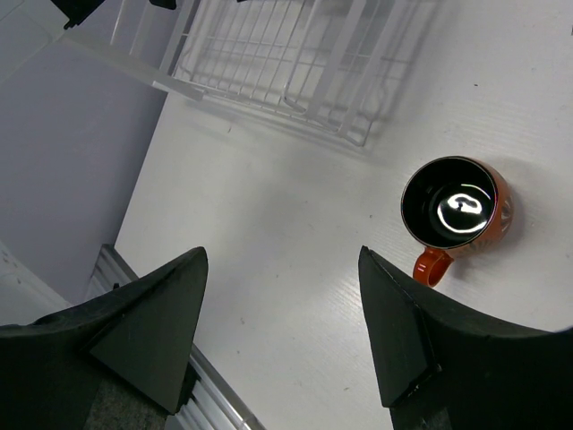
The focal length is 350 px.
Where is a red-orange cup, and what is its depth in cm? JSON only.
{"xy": [457, 199], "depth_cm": 30.2}
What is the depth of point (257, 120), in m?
0.505
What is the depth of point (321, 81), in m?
0.380
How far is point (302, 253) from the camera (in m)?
0.419
